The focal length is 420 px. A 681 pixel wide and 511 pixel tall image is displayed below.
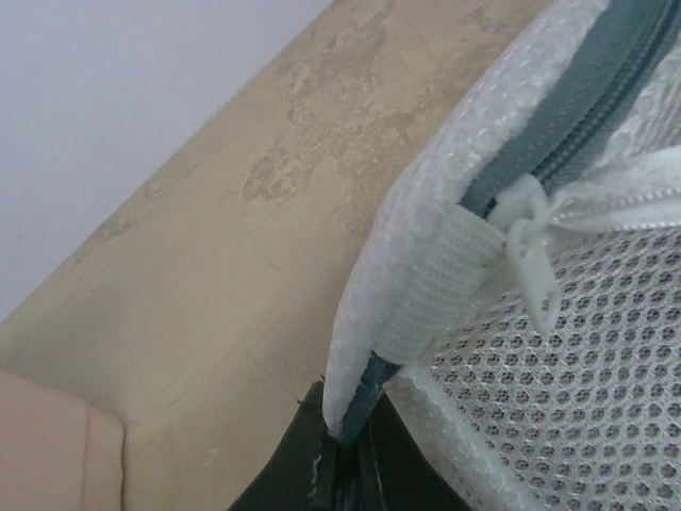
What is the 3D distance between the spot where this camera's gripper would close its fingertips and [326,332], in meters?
0.199

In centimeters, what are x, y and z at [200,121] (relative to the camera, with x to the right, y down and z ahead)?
(-18.1, -17.2, 52.9)

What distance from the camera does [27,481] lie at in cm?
22.9

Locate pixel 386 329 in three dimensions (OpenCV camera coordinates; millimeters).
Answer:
(7, 12, 68)

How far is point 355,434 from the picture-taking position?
0.073 m

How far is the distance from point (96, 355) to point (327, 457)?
0.404m

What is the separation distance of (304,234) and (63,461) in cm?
22.5

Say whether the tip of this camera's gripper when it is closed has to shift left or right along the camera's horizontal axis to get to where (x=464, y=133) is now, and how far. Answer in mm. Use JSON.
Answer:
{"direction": "right", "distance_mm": 17}

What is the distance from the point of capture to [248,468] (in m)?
0.266

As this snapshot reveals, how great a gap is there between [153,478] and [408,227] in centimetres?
31.5

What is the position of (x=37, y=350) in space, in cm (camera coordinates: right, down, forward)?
(-32.4, 10.0, 43.8)

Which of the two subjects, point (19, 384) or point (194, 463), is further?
point (194, 463)

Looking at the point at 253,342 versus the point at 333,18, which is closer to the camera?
the point at 253,342

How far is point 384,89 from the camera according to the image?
405mm

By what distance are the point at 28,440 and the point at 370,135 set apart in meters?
0.332

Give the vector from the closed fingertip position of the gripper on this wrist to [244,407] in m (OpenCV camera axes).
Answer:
(-0.070, 0.072, 0.195)

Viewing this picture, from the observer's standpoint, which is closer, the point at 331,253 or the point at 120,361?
the point at 331,253

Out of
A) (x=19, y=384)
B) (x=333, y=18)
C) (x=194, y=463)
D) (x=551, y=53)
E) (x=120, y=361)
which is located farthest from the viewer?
(x=333, y=18)

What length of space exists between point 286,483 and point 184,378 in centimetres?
30.6

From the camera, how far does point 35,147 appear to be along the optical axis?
0.436 metres

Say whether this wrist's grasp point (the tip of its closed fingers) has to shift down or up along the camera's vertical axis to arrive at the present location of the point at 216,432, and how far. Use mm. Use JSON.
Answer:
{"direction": "down", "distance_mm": 89}

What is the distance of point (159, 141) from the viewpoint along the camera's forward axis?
1.671 ft

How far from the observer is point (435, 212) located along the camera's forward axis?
0.204 ft

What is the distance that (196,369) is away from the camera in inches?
12.90

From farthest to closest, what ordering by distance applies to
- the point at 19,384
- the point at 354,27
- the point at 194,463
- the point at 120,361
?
the point at 354,27, the point at 120,361, the point at 194,463, the point at 19,384

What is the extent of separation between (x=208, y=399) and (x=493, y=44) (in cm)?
38.4

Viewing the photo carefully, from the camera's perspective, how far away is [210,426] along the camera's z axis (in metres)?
0.295
